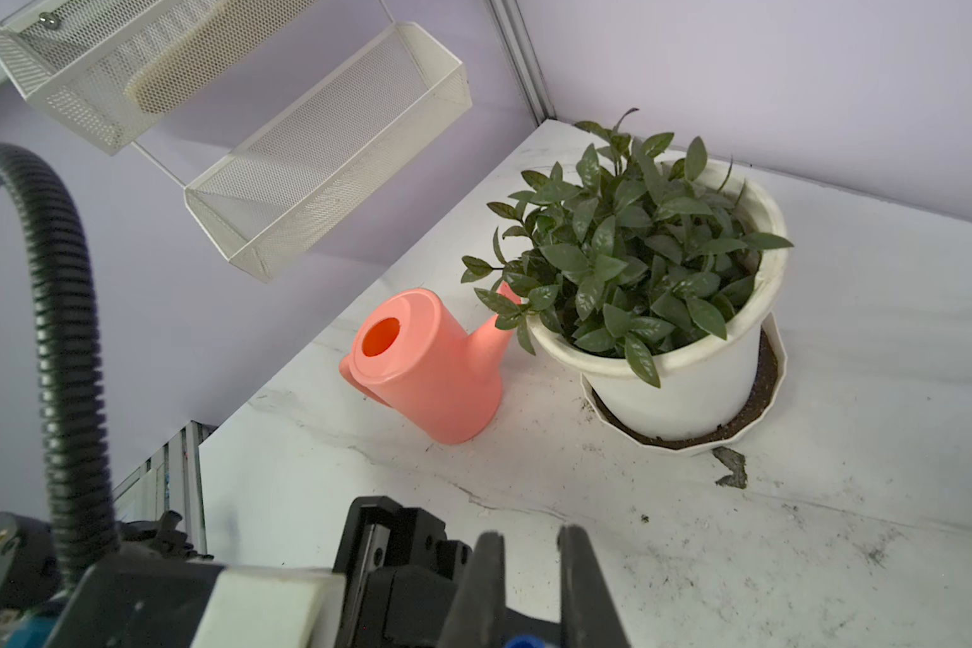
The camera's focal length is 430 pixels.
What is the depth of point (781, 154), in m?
0.458
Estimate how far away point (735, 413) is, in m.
0.321
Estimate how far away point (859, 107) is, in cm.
37.2
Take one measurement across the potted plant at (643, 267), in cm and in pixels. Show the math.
True span ≈ 15.8 cm
Opposite edges: (569, 366), (722, 165)
Span in pixels = √((722 - 569)² + (366 - 165)²) = 253 px
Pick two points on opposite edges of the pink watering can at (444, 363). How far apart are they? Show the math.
True span ≈ 14.4 cm
Opposite edges: (369, 315), (500, 400)
Span in pixels = √((500 - 369)² + (400 - 315)²) = 156 px
